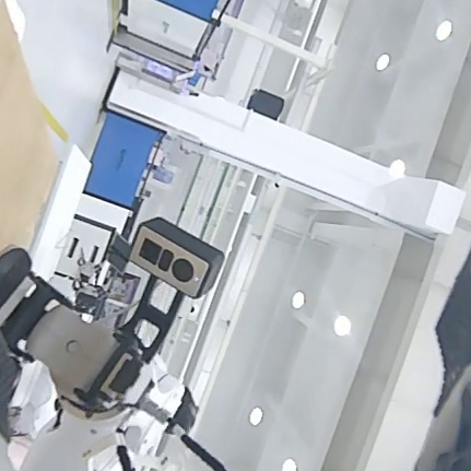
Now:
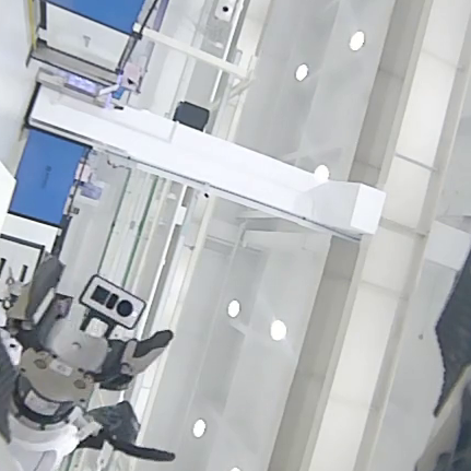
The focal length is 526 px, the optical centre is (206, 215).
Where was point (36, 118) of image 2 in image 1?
[114, 102]
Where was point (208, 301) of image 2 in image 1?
[272, 290]
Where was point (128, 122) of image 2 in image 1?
[202, 109]
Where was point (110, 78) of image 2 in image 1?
[187, 64]
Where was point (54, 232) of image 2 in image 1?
[125, 214]
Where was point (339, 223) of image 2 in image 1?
[413, 221]
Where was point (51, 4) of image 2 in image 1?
out of view
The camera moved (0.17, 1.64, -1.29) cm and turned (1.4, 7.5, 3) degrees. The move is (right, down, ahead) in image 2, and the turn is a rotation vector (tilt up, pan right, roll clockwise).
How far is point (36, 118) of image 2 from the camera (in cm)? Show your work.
In image 1: (114, 102)
Lens distortion: small
Without the rotation = (114, 102) rotated by (-1.4, -7.5, -3) degrees = (36, 119)
Shift in y = 119 - 118 = 1 px, too small to triangulate
Estimated depth ≈ 603.1 cm
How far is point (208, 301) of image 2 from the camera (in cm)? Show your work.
In image 1: (272, 290)
Lens distortion: small
Without the rotation = (272, 290) rotated by (-1.4, -7.5, -3) degrees = (207, 301)
Shift in x = 207 - 208 = -1 px, too small to triangulate
Estimated depth ≈ 732.3 cm
